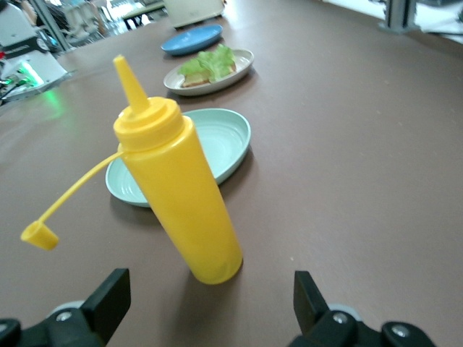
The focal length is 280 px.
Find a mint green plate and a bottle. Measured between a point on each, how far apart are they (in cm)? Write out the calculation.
Mint green plate: at (224, 130), depth ≈ 40.4 cm
Bottle: at (160, 146), depth ≈ 14.9 cm
Gap across the image ≈ 5.5 cm
Depth gap = 40.4 - 14.9 = 25.5 cm
Total distance = √(gap across the image² + depth gap²) = √(5.5² + 25.5²) = 26.1 cm
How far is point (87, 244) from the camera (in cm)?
31.0
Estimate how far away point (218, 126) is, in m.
0.415
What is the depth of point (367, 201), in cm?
25.7
